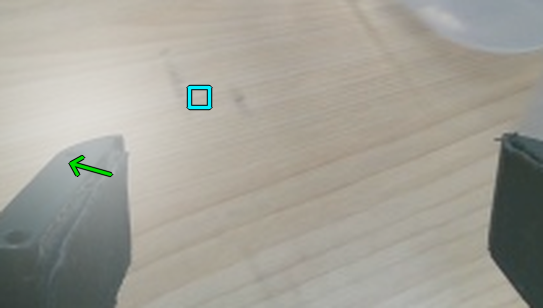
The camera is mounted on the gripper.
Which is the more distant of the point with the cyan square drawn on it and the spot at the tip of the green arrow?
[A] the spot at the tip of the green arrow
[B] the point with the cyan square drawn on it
[B] the point with the cyan square drawn on it

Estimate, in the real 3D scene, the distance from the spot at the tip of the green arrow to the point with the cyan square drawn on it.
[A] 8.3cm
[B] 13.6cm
[B] 13.6cm

